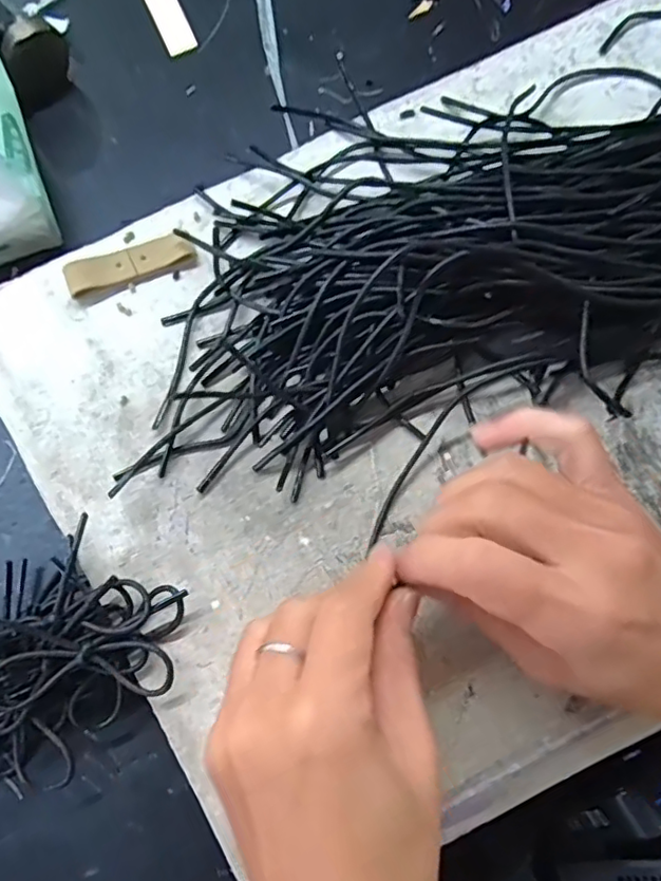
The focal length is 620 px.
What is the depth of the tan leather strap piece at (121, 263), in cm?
29.1
